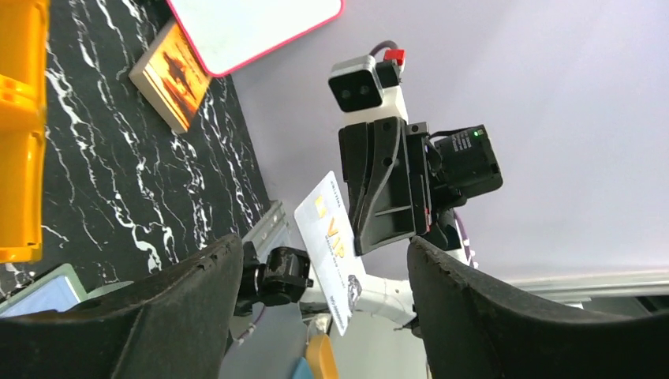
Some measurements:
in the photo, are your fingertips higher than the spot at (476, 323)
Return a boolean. True.
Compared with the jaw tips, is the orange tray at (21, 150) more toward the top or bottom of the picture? The orange tray at (21, 150) is closer to the top edge than the jaw tips.
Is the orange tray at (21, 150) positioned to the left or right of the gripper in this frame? Looks like left.
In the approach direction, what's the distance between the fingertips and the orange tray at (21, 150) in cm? Still 12.4 centimeters.
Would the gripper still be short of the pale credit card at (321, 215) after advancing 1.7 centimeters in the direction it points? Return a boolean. True
